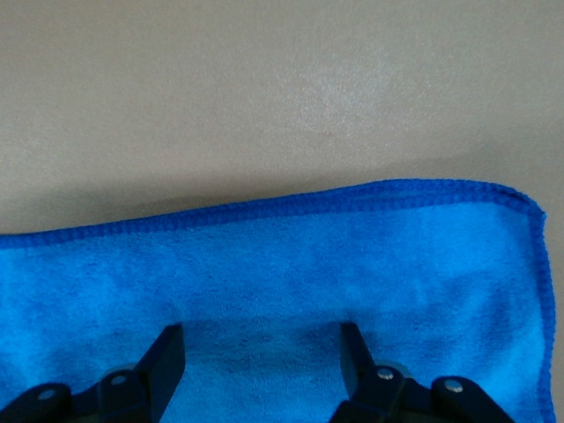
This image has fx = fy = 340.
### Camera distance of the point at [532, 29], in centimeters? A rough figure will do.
13 cm.

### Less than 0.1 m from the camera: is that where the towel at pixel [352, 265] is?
No.

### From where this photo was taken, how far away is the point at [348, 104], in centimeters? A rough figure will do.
14 cm.

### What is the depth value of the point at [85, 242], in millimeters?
145 mm.

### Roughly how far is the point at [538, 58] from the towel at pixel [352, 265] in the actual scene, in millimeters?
112 mm.

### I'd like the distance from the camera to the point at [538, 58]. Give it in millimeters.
135 mm.

